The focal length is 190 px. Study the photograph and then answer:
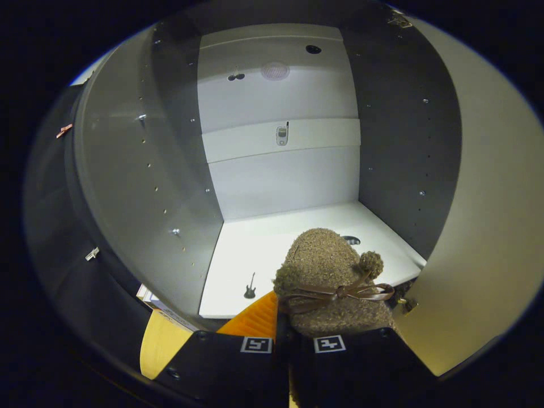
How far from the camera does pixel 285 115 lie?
0.340m

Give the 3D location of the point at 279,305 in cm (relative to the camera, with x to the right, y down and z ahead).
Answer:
(0.3, 7.6, 10.5)

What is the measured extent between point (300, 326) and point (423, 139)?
0.279 m

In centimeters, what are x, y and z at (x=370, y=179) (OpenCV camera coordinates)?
(21.1, -6.2, 35.7)

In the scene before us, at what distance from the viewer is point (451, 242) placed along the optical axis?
0.452 feet

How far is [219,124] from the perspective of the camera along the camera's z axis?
340 millimetres

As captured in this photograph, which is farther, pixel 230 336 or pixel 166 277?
pixel 166 277

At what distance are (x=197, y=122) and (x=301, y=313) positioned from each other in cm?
38.3

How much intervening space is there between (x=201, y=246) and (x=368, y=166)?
0.374m

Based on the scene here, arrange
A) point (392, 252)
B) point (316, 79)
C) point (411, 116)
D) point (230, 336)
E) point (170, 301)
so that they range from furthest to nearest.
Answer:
point (316, 79) > point (392, 252) > point (411, 116) > point (170, 301) > point (230, 336)

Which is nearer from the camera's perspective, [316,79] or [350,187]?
[316,79]

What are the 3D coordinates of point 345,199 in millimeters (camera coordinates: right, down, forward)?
(182, -15, 437)

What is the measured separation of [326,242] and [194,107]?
359 mm

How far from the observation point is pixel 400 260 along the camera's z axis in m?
0.217

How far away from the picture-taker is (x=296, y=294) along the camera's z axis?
10.8 cm

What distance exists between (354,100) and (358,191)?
25.8 cm

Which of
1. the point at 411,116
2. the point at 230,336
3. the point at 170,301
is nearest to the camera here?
the point at 230,336

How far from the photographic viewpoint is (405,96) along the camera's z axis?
17.4 centimetres

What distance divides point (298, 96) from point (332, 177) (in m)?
0.225

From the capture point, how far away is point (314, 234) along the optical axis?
18.4 centimetres

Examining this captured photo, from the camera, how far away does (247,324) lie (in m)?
0.083

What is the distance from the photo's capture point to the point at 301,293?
10.9cm

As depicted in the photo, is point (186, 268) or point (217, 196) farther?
point (217, 196)
